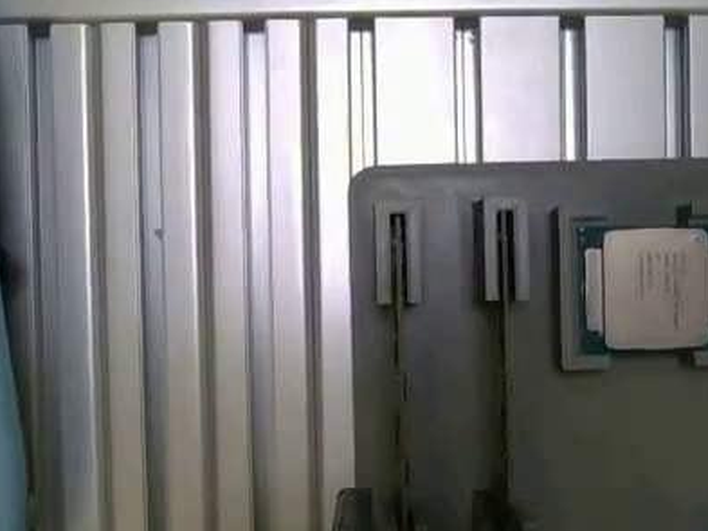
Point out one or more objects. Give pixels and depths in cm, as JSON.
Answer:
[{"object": "slatted aluminium bench", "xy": [191, 306], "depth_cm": 26.7}]

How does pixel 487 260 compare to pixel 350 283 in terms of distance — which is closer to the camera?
pixel 487 260

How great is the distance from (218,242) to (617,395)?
158 mm

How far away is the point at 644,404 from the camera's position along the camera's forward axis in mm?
256

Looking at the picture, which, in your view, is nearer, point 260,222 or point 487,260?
point 487,260

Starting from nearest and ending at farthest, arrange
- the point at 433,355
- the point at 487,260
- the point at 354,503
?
1. the point at 354,503
2. the point at 487,260
3. the point at 433,355

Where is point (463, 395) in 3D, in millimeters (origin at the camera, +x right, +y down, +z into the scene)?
(40, 47, 257)

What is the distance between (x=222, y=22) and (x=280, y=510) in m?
0.185

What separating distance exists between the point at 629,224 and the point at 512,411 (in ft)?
0.265

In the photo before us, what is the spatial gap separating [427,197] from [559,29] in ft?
0.270

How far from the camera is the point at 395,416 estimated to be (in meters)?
0.259

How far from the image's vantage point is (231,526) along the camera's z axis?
0.265 metres

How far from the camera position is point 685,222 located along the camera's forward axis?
0.251 meters

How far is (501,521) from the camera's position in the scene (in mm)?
132

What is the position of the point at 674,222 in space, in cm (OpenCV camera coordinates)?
(11.8, -1.6, 25.8)

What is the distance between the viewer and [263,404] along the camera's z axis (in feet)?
0.880

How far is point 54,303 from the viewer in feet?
0.884

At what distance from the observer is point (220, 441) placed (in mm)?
266
